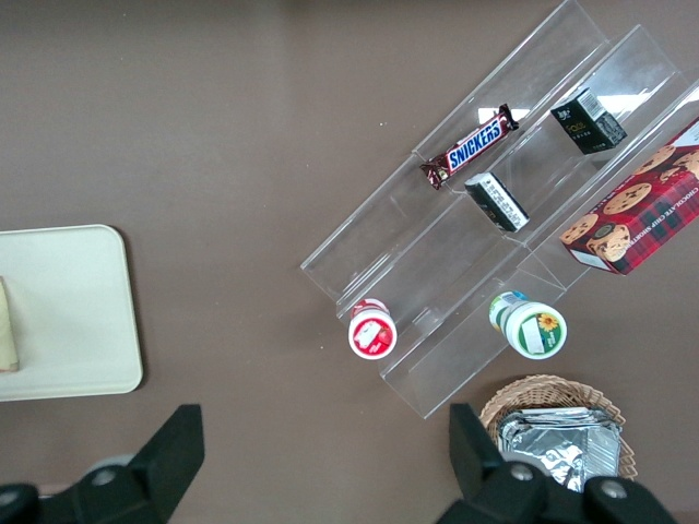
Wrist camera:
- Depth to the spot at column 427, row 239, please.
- 24.5 inches.
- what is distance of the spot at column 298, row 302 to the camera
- 25.2 inches.
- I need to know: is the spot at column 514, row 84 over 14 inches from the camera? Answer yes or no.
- Yes.
